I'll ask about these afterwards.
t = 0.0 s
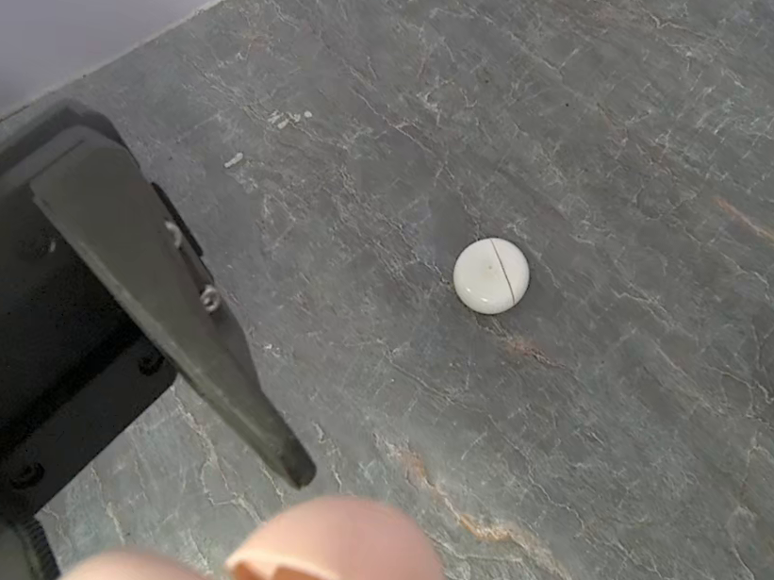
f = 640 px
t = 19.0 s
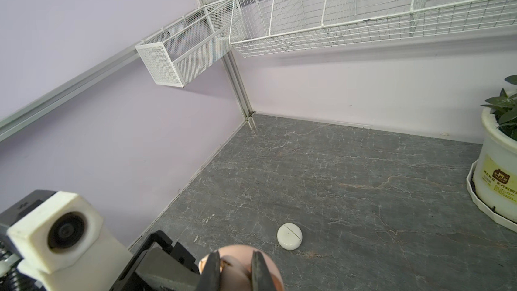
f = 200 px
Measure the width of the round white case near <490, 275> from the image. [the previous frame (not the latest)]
2.0 inches
